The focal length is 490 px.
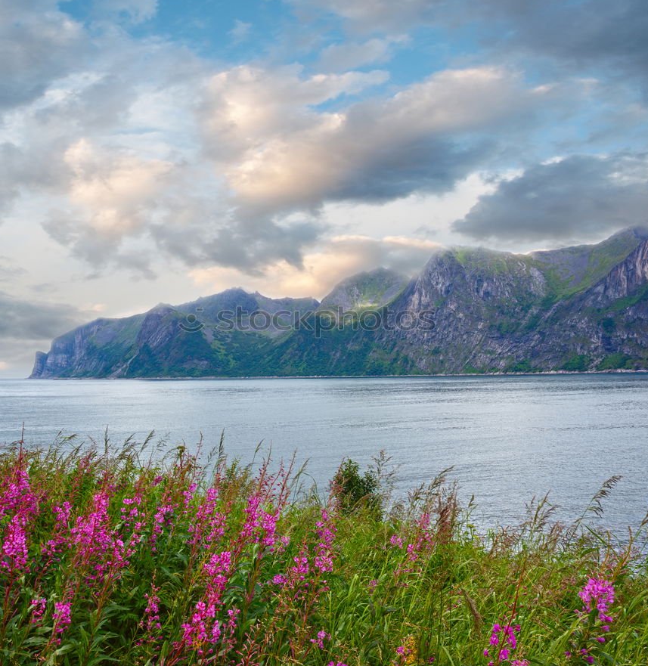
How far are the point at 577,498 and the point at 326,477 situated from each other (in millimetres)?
23736

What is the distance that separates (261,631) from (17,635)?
2.07 metres

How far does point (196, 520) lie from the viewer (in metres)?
5.82

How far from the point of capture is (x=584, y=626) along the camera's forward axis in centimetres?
437

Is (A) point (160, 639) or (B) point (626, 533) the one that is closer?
(A) point (160, 639)

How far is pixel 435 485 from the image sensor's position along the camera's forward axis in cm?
945

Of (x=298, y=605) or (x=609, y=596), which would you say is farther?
(x=298, y=605)

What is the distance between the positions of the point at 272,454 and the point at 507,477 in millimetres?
28715

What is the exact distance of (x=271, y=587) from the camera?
5424 mm

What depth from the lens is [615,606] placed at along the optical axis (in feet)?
22.3

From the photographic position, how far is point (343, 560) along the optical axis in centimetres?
800

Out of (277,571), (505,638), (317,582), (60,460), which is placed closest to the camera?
(505,638)

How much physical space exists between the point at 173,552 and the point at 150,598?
2.16 m

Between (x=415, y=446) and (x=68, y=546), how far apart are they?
74.7 m

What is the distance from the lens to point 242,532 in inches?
181

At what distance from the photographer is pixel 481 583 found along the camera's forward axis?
906 centimetres

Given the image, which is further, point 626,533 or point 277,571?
point 626,533

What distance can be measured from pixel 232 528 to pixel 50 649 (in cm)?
439

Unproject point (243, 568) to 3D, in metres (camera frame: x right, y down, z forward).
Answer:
(-0.89, 2.60, 5.42)

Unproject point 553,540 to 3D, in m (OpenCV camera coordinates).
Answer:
(4.32, 3.93, 9.52)

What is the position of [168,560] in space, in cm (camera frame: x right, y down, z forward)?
(-187, 273, 585)

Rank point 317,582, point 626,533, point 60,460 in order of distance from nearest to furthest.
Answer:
1. point 317,582
2. point 60,460
3. point 626,533

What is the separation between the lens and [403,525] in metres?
9.54
